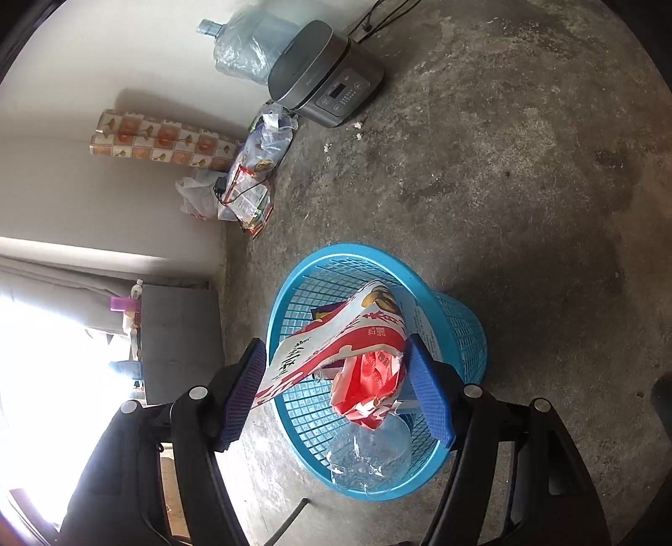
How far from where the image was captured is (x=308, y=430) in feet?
0.925

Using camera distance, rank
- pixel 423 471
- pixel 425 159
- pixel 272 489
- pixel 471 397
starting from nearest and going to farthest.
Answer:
1. pixel 471 397
2. pixel 423 471
3. pixel 425 159
4. pixel 272 489

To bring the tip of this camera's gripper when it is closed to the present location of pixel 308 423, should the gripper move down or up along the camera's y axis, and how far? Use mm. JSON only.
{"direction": "down", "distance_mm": 148}

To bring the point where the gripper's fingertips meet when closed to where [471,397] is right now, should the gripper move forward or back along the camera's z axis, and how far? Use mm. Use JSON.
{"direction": "back", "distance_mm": 59}

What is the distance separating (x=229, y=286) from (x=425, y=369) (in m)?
1.116

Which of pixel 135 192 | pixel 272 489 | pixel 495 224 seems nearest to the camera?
pixel 495 224

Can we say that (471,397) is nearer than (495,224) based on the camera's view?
Yes

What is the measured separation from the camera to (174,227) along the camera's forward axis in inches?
41.23

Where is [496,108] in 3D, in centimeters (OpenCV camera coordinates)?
(26.5, -27.6, 29.0)

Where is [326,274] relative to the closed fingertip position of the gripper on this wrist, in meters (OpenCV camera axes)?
(-0.008, -0.041, 0.144)

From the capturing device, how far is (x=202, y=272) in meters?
1.180

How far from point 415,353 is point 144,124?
4.177ft

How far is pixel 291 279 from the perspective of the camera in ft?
0.913

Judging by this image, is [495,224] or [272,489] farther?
[272,489]

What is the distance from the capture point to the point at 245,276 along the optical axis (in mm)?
948

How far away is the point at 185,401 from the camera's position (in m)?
0.068

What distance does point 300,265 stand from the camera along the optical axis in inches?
10.43

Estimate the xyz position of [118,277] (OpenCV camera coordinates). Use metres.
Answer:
(-1.184, -0.001, 1.056)

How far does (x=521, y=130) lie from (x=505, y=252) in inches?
7.70

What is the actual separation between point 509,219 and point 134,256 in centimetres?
131.3

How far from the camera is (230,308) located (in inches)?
41.53

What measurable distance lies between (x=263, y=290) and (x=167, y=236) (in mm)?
636

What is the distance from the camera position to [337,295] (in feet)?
1.034

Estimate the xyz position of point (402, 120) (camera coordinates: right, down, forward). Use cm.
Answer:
(13.9, -31.9, 44.1)

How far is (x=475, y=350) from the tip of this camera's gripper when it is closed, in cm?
21.6

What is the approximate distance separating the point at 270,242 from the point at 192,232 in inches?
22.67

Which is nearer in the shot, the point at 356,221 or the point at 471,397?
the point at 471,397
